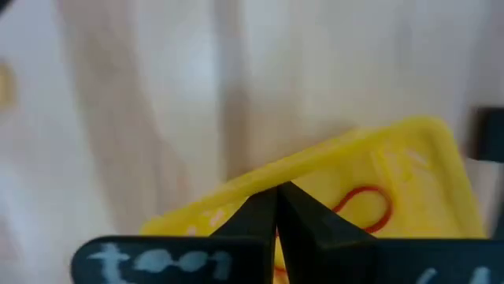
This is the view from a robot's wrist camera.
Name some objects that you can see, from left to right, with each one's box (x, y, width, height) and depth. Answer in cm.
1. yellow plastic tray: [142, 118, 342, 120], 12.6 cm
2. red string: [274, 185, 118, 91], 13.4 cm

